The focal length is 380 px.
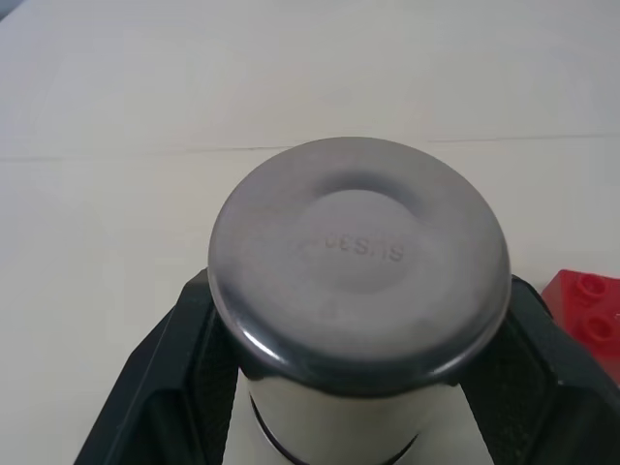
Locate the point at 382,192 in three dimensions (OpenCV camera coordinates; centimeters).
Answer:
(1.3, -0.7, 6.7)

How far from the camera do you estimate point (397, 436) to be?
0.080m

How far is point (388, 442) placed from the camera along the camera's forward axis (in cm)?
8.1

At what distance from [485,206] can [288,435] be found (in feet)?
0.209

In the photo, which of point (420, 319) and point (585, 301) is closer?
point (420, 319)

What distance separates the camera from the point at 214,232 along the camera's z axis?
0.219 feet

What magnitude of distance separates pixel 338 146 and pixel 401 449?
7.3 cm

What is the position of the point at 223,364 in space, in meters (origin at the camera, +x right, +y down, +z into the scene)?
(-0.016, 0.024, 0.070)

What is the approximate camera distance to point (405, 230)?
0.064m

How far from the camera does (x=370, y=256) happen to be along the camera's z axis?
0.202 ft

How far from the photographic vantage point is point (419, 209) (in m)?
0.066

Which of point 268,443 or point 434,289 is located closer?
point 434,289

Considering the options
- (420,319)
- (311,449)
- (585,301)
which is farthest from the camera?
(585,301)

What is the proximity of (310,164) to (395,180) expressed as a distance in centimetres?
1.6

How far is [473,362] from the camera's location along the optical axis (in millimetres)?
60

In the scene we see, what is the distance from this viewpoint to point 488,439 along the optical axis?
0.073 meters

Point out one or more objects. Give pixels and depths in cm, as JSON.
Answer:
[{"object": "cup", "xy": [358, 281], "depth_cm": 6.0}, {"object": "red block", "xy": [591, 315], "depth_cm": 11.5}]

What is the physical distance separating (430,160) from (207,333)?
0.168ft
